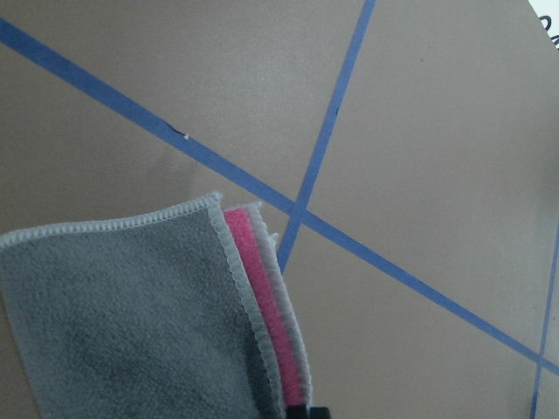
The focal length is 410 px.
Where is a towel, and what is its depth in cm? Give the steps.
Pixel: (141, 318)
Endpoints: (20, 349), (287, 297)
Size in the image = sqrt((287 - 20)^2 + (349 - 297)^2) = 272 px
Actual size ≈ 12.3 cm
Distance from the camera = focal length * actual size / size in the image = 410 * 12.3 / 272 = 18.5 cm
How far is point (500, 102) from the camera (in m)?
0.46
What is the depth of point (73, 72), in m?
0.21
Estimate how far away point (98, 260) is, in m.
0.19
